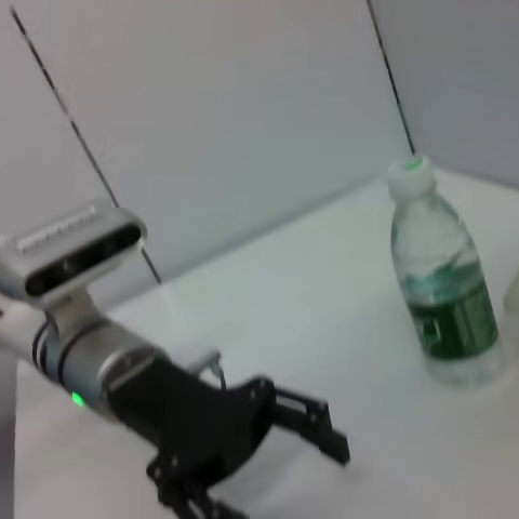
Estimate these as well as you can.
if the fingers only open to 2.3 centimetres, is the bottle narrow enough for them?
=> no
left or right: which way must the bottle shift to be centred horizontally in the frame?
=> left
